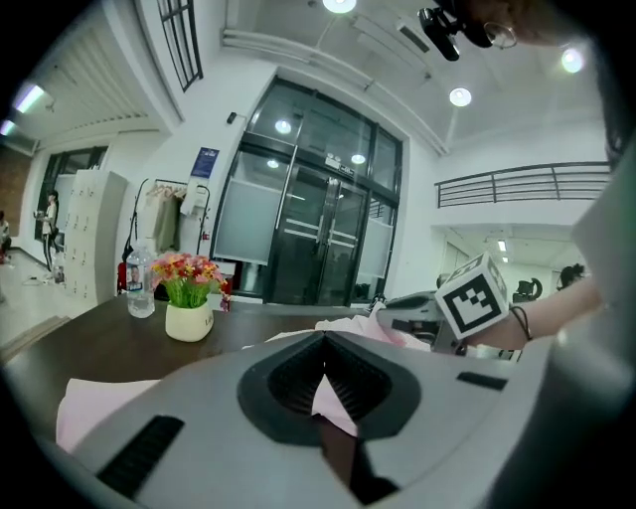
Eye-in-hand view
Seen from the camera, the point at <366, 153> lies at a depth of 2.9 m.
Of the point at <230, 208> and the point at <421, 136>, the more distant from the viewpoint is the point at <421, 136>.
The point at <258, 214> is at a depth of 2.2 m.
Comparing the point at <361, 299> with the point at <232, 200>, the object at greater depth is the point at <361, 299>.
